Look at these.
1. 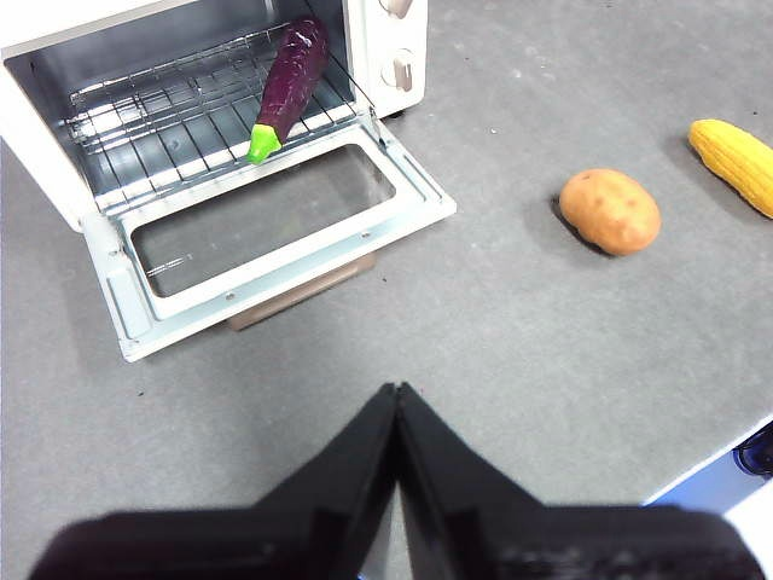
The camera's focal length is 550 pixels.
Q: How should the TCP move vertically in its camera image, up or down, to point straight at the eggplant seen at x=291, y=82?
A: Up
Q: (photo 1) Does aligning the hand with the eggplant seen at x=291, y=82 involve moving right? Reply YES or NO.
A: NO
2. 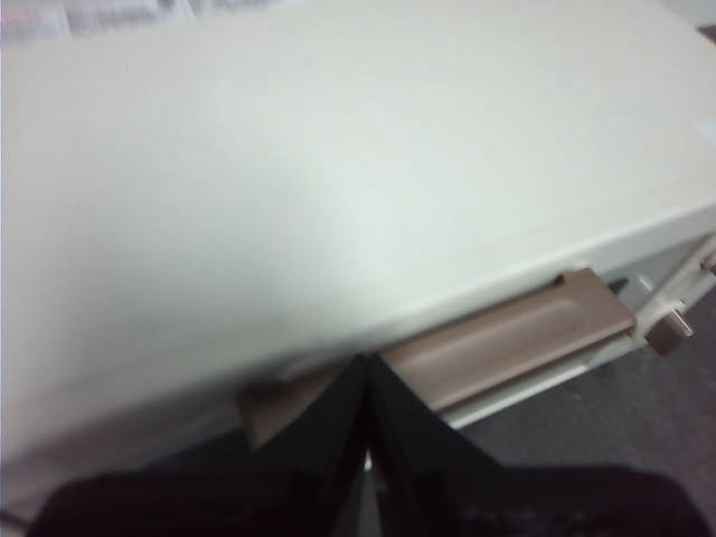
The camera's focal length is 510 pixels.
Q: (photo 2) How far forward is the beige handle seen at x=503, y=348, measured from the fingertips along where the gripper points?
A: 4.5 centimeters
